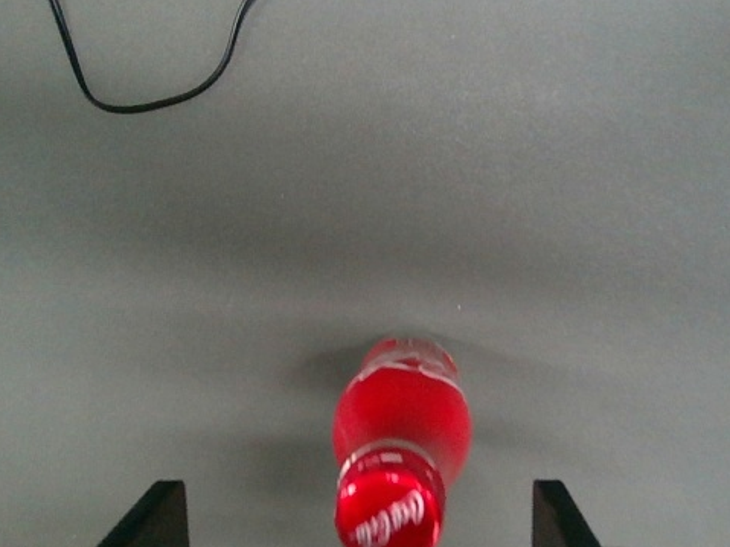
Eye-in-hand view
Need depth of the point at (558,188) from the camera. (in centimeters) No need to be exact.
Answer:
31 cm.
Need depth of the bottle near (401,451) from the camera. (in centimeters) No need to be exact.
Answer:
15 cm.
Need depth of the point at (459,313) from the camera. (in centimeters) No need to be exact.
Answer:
32 cm.
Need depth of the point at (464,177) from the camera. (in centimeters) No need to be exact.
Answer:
32 cm.
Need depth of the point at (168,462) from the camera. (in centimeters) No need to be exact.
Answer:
33 cm.
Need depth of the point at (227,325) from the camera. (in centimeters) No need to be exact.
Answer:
33 cm.
